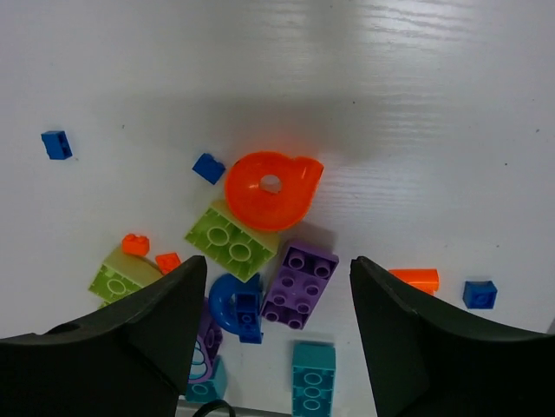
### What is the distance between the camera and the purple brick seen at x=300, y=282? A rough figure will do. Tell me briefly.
The purple brick seen at x=300, y=282 sits about 8 inches away.

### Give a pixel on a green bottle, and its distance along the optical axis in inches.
The camera can't see the green bottle from here.

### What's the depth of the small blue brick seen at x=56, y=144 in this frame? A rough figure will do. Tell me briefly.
8 inches or so.

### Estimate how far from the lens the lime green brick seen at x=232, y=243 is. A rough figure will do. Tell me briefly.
Its depth is about 8 inches.

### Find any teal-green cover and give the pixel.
I don't see the teal-green cover anywhere in the frame.

